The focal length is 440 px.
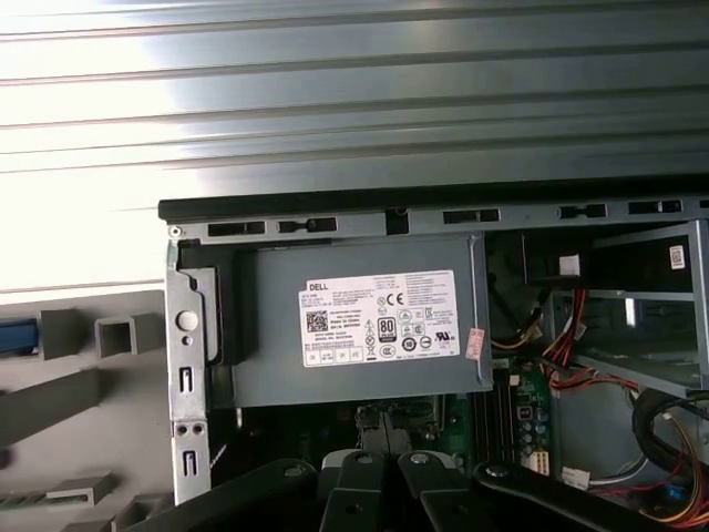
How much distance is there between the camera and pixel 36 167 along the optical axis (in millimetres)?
370

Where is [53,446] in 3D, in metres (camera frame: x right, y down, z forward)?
(-0.248, 0.144, 0.358)

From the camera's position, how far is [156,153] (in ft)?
1.224

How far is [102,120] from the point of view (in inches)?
14.68

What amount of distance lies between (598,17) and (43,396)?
537mm

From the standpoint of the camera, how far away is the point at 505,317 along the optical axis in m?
0.366

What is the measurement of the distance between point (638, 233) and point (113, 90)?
418mm

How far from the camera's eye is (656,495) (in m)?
0.357

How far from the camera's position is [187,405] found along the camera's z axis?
0.650 feet

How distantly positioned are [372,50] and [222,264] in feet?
0.882

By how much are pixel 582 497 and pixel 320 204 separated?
15.3 centimetres

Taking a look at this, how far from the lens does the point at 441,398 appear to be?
1.131 feet

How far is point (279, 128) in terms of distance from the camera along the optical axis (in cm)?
37.6

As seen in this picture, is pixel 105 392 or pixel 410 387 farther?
pixel 105 392

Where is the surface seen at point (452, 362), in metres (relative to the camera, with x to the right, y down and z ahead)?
(0.049, 0.045, 0.217)

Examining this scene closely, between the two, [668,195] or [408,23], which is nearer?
[668,195]

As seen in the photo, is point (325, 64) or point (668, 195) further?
point (325, 64)

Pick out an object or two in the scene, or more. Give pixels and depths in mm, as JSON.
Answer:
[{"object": "grey stand", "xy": [133, 442], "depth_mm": 361}]
